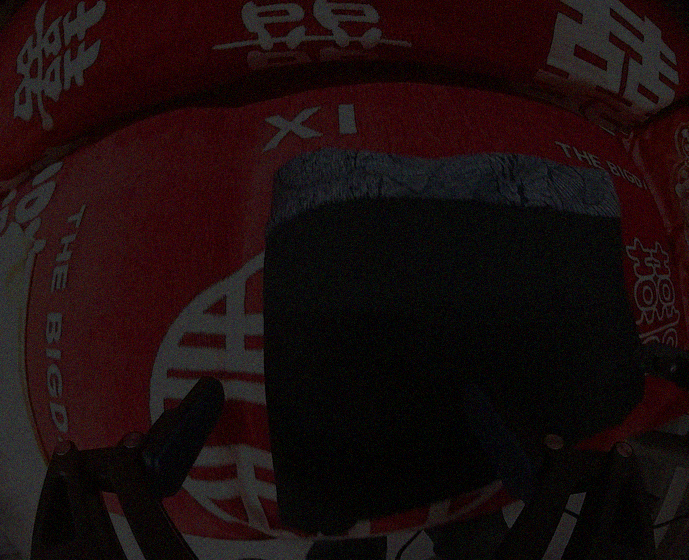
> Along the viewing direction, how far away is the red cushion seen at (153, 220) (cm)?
Looks like 22.8 centimetres.
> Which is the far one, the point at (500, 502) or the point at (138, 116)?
The point at (138, 116) is more distant.
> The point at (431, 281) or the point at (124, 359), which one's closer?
The point at (431, 281) sits closer.
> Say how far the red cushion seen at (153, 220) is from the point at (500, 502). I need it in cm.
Around 42.7 centimetres, point to point.
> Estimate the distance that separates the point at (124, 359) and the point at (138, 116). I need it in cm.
Estimated: 30.1 centimetres.
